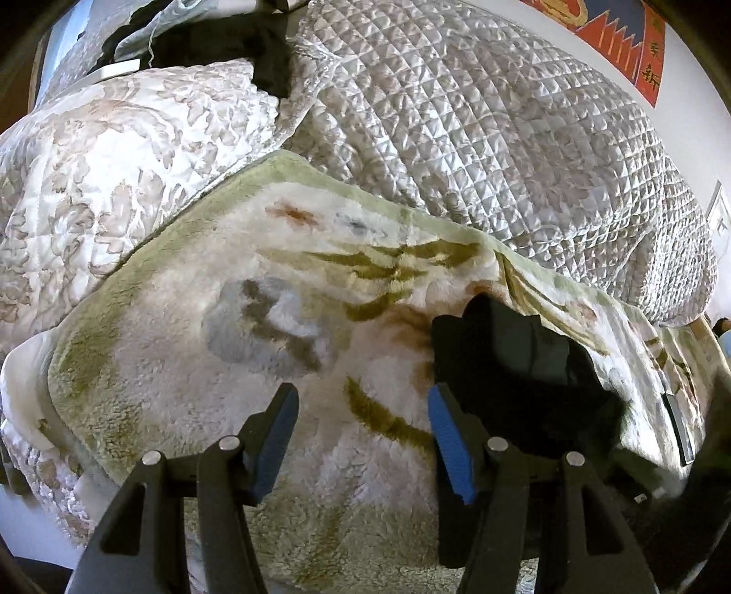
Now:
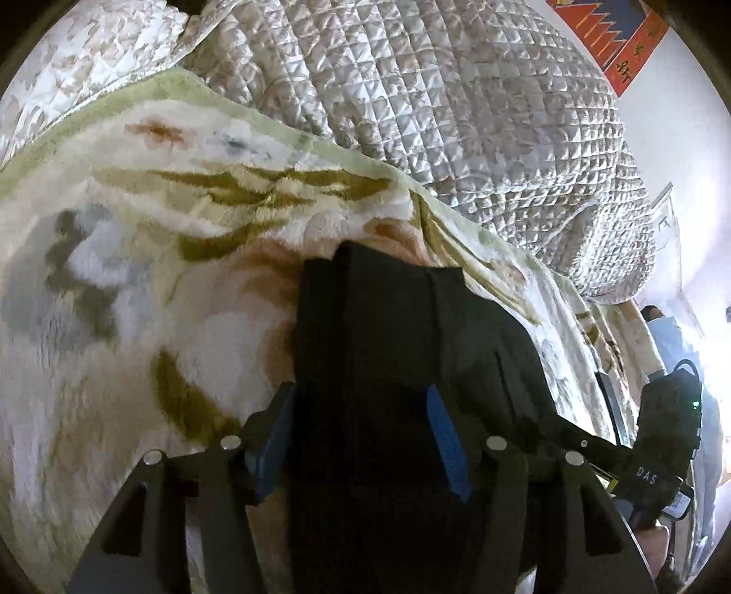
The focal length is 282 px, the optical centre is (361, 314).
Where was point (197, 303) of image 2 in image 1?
[367, 350]
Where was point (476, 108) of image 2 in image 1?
[537, 163]
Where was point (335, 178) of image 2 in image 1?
[437, 249]
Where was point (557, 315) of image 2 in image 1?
[626, 345]
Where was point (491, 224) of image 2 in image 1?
[565, 268]
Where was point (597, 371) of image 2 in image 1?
[664, 393]
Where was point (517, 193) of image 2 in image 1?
[583, 236]
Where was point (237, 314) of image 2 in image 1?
[393, 356]
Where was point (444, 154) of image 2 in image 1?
[518, 211]
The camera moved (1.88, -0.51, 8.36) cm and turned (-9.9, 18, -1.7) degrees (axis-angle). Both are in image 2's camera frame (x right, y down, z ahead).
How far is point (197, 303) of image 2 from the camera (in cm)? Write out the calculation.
Match in image 1: (367, 350)
Lens distortion: too large to triangulate
Estimated depth: about 12.2 cm
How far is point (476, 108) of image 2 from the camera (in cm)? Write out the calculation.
Match in image 1: (537, 163)
Lens distortion: too large to triangulate
Estimated depth: about 34.6 cm
